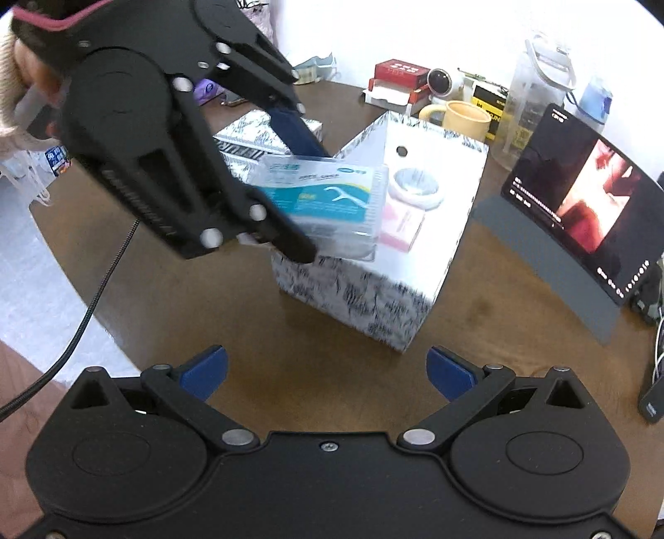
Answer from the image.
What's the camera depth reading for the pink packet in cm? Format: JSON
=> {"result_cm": 36.6}
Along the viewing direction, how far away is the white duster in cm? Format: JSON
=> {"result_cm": null}
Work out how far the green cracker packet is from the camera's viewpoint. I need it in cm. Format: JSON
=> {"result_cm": null}
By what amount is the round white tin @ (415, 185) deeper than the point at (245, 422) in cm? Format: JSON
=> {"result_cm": 14.4}
